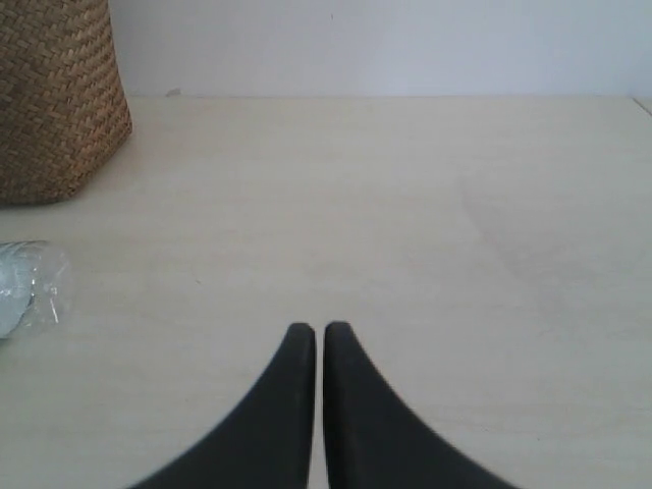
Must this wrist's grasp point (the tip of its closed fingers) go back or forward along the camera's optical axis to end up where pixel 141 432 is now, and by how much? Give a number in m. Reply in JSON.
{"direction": "forward", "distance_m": 0.170}

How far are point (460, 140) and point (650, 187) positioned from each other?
19.4cm

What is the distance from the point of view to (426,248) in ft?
1.392

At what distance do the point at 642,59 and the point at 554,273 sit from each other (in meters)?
0.434

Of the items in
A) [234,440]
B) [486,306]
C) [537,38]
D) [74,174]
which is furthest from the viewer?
[537,38]

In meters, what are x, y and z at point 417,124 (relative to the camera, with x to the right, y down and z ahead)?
(0.114, -0.122, 0.619)

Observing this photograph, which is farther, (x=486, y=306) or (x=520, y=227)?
(x=520, y=227)

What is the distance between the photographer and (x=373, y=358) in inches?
13.06

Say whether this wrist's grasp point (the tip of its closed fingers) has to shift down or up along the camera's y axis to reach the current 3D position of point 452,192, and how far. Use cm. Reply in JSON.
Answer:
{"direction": "up", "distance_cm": 6.3}

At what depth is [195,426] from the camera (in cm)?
29.3

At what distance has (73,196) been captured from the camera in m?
0.489

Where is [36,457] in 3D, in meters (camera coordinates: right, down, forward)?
(-0.158, 0.129, 0.277)

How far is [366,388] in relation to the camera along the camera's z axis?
0.282ft

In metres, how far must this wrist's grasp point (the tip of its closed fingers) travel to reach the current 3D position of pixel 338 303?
0.254

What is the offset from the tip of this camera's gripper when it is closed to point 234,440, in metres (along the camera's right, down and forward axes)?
(-0.012, -0.002, -0.051)

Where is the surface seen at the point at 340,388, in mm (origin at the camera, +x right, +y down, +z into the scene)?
(3, 29, 87)

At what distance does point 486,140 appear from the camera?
0.586m

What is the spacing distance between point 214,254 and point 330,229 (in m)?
0.103

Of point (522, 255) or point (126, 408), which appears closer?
point (126, 408)

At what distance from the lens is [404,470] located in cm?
6.3

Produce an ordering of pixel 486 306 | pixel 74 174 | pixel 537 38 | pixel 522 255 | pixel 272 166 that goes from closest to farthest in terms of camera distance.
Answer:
1. pixel 486 306
2. pixel 522 255
3. pixel 74 174
4. pixel 272 166
5. pixel 537 38

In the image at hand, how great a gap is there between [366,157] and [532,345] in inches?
11.00

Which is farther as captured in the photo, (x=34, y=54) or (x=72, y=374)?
(x=34, y=54)

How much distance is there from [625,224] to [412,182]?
19.3cm

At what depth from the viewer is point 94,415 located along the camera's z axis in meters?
0.299

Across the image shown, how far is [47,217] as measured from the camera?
0.462 metres

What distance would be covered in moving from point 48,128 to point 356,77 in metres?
0.385
